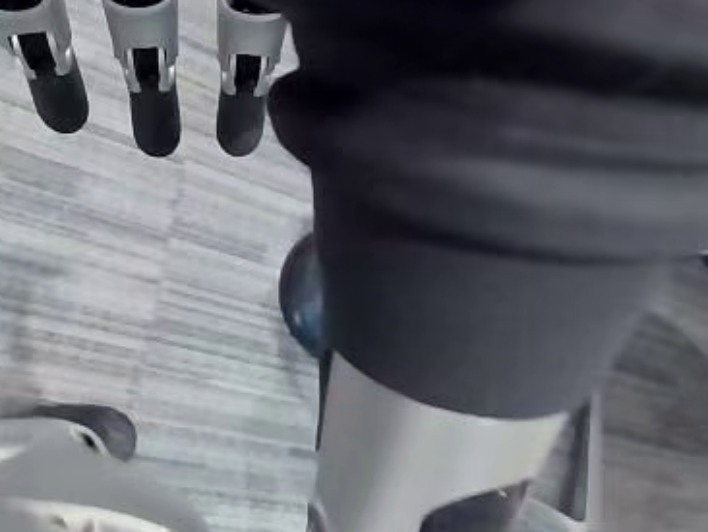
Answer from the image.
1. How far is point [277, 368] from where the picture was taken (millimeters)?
675
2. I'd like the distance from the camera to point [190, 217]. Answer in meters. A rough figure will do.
0.63
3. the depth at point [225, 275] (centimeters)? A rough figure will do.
65
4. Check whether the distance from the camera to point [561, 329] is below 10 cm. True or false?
true
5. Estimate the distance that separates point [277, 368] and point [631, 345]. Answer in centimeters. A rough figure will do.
66
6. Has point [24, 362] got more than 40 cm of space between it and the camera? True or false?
true
